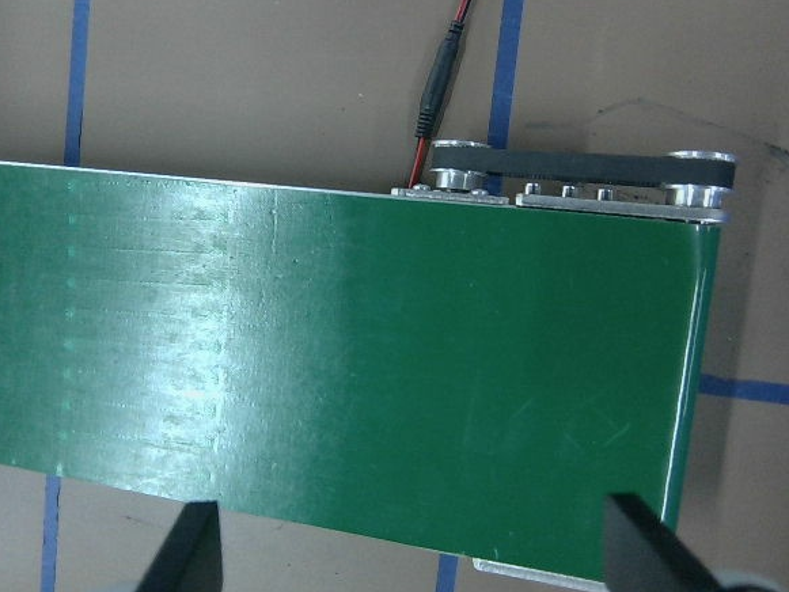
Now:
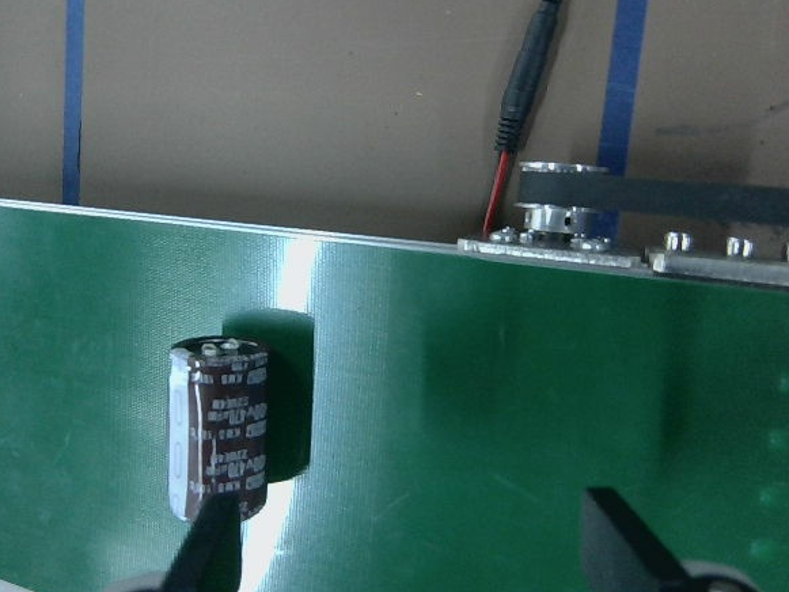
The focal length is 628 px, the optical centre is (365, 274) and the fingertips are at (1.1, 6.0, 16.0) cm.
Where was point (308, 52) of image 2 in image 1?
[275, 60]
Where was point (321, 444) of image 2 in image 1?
[273, 350]
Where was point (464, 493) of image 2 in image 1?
[388, 387]
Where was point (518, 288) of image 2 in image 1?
[431, 220]
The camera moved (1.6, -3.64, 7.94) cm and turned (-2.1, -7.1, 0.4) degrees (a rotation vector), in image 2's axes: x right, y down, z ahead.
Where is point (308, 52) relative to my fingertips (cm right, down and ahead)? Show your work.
Match in image 1: (275, 60)
Lens distortion: small
Corrected for the turn = (275, 60) rotated by (2.1, 7.1, -0.4) degrees = (351, 37)
Shift in x = 351 − 308 = 43 px
Pixels from centre = 351 − 365 = -14 px
Depth = (focal length × move right − pixels from centre × move ahead) ÷ shift = (628 × 1.6 − (-14) × 7.94) ÷ 43 = (1004.8 − (-111.16)) ÷ 43 = 1115.96 ÷ 43 = 26.0 cm
Right of the camera = (x − centre x) × depth ÷ focal length = (308 − 365) × 26.0 ÷ 628 = -2.4 cm
Down from the camera = (y − centre y) × depth ÷ focal length = (52 − 274) × 26.0 ÷ 628 = -9.2 cm
Offset = (right, down, depth) − fingertips = (-2.4, -9.2, 26.0) − (1.1, 6.0, 16.0) = (-3.5, -15.2, 10.0) cm
Is that point where the fingertips would close? no
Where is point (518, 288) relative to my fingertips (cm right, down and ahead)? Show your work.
Match in image 1: (431, 220)
Lens distortion: small
Corrected for the turn = (431, 220) rotated by (2.1, 7.1, -0.4) degrees = (511, 195)
Shift in y = 195 − 288 = -93 px
Pixels from centre = 195 − 274 = -79 px
Depth = (focal length × move down − pixels from centre × move ahead) ÷ shift = (628 × (-3.64) − (-79) × 7.94) ÷ (-93) = (-2285.92 − (-627.26)) ÷ (-93) = -1658.66 ÷ (-93) = 17.8 cm
Right of the camera = (x − centre x) × depth ÷ focal length = (518 − 365) × 17.8 ÷ 628 = 4.3 cm
Down from the camera = (y − centre y) × depth ÷ focal length = (288 − 274) × 17.8 ÷ 628 = 0.4 cm
Offset = (right, down, depth) − fingertips = (4.3, 0.4, 17.8) − (1.1, 6.0, 16.0) = (3.2, -5.6, 1.8) cm
Is that point where the fingertips would close? no
